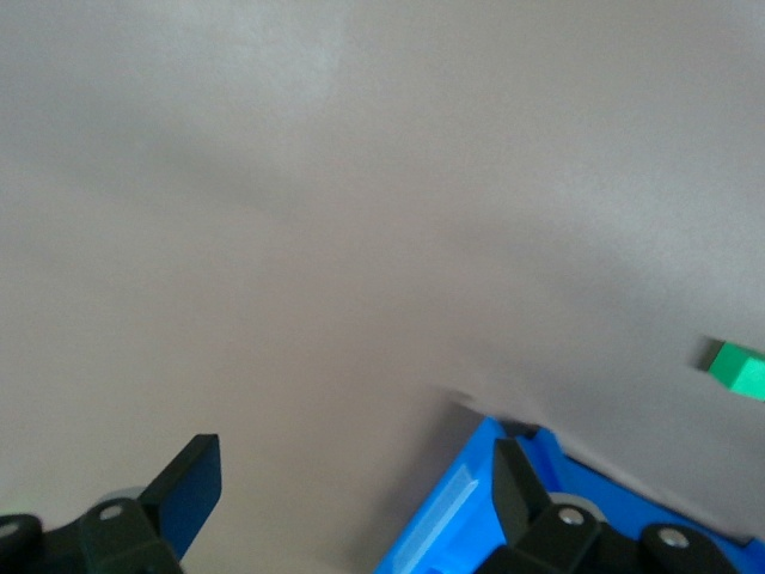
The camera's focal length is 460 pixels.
Q1. The green cube: still ahead of the fingertips after they advance 60 centimeters in the direction they face?
A1. no

Q2. Determine the left-right offset of the green cube from the fingertips. Use centimeters. No need to be exact.
A2. 32 right

